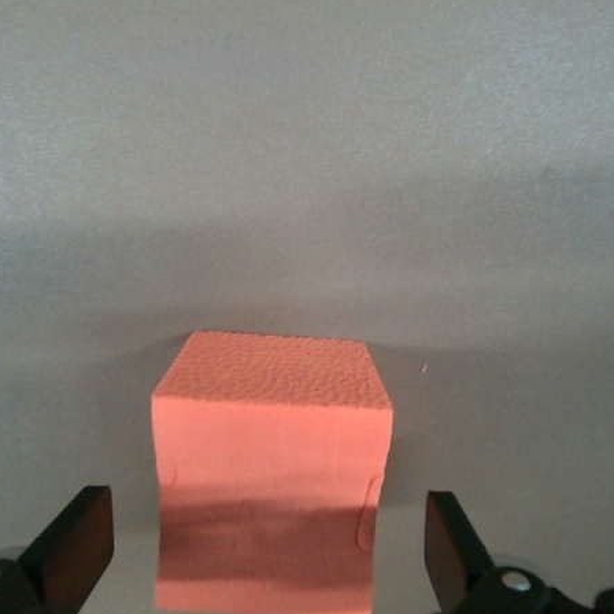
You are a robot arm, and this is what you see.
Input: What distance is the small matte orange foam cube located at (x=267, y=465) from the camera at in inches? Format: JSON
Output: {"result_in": 5.0}
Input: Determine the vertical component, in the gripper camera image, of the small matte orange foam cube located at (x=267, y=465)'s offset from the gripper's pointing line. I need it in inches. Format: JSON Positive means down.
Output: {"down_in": -1.2}
